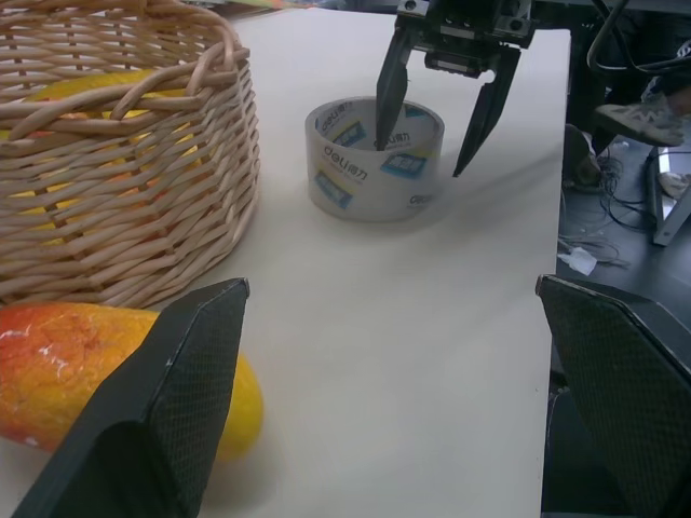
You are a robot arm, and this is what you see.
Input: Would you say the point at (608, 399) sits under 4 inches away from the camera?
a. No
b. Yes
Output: b
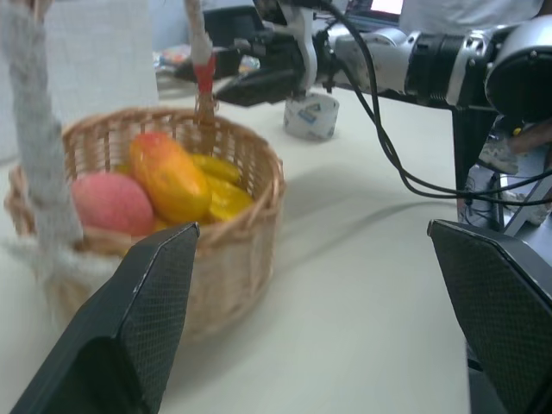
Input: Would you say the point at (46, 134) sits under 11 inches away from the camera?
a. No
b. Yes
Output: b
